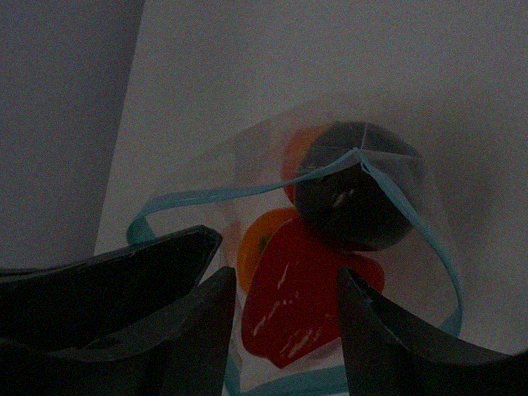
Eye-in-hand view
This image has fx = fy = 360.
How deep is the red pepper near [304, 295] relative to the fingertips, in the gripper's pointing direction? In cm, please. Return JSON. {"estimate_cm": 1.4}
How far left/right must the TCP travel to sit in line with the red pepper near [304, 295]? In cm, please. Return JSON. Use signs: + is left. {"left_cm": -0.9}
